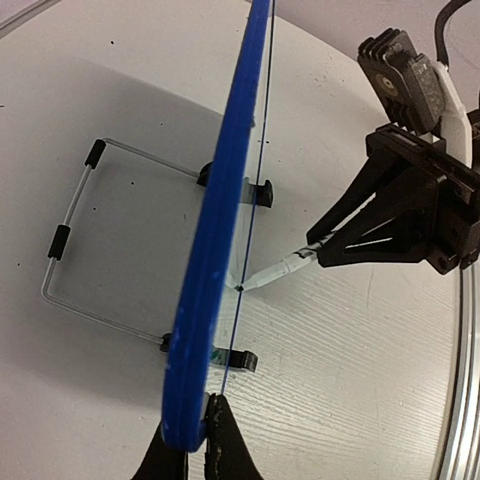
Q1. left or right of the gripper, the white marker seen at x=305, y=255?
A1. right

Q2. Checking: how far is the white marker seen at x=305, y=255 from my camera right now?
A2. approximately 7.6 inches

